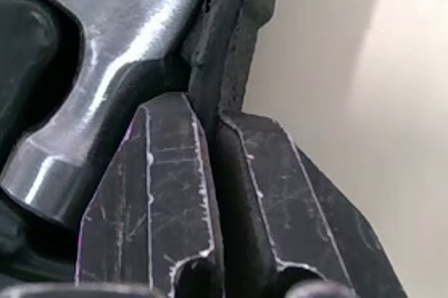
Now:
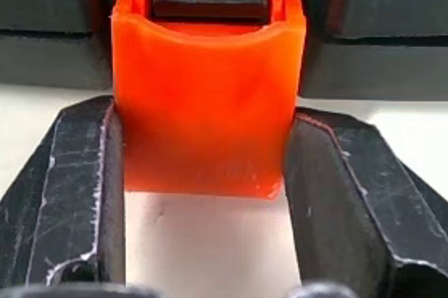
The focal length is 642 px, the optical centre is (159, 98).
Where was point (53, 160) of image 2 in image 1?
on the gripper
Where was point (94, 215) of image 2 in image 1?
on the gripper
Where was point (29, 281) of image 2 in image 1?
on the gripper
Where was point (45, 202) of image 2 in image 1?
on the gripper
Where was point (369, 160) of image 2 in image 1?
on the gripper
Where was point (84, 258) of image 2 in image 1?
on the gripper
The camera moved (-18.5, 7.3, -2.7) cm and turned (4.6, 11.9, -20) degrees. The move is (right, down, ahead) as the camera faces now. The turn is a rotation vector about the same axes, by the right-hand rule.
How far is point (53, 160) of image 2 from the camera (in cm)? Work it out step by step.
Match in image 1: it moves with the camera, so can't triangulate
Depth by eye ~ 7.9 cm
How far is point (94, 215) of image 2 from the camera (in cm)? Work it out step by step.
Match in image 1: it moves with the camera, so can't triangulate
Depth by eye ~ 6.7 cm
